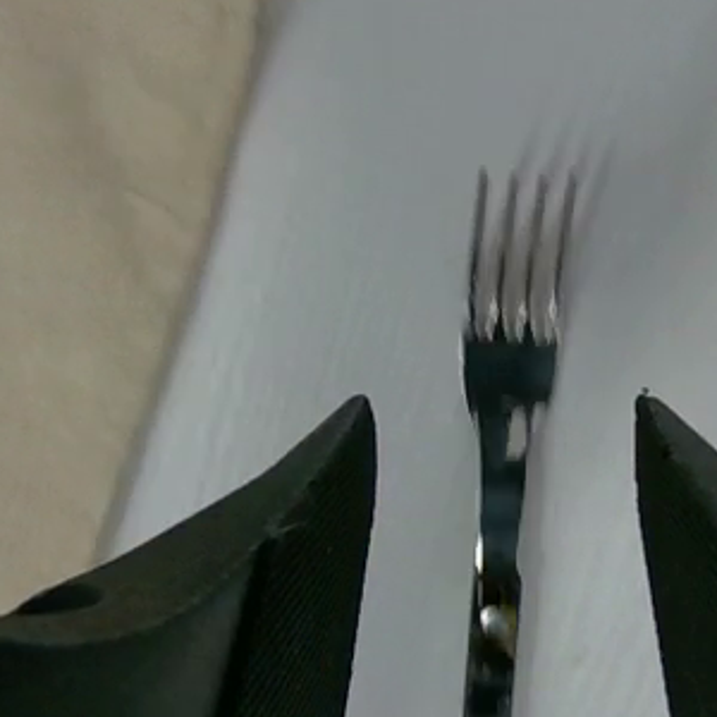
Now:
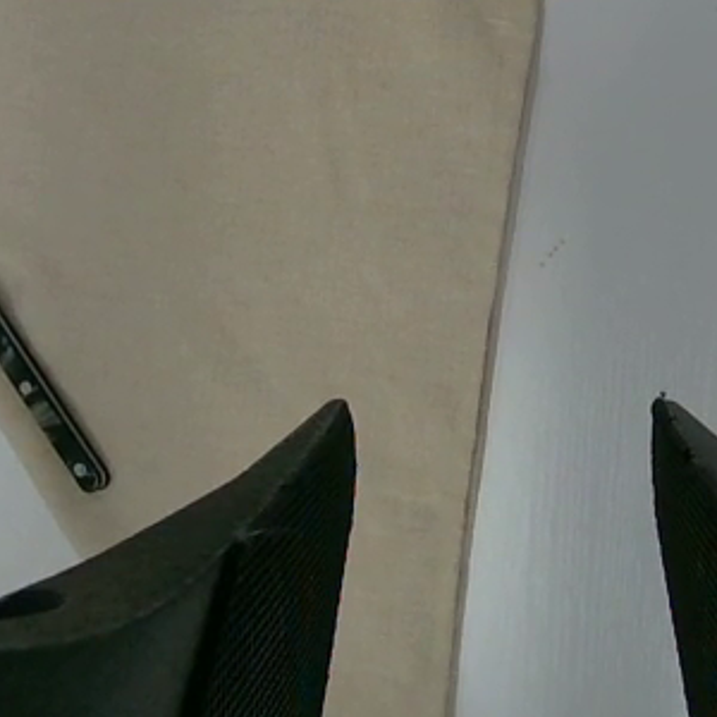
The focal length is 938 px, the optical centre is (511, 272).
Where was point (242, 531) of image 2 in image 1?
on the gripper
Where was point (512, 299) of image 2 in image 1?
hidden
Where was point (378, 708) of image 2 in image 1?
out of view
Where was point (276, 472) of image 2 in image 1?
on the gripper
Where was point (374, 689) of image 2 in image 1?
out of view
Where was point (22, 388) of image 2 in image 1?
out of view
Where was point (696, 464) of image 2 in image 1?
on the gripper
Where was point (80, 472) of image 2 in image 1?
out of view
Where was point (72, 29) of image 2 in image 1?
out of view
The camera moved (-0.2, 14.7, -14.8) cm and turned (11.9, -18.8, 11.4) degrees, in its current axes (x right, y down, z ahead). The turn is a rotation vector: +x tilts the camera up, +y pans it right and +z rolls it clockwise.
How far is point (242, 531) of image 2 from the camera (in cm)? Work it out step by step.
In image 1: it moves with the camera, so can't triangulate
Estimated depth ≈ 9.0 cm
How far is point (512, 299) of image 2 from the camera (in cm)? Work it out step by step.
In image 1: hidden, so can't triangulate
Estimated depth ≈ 38.0 cm
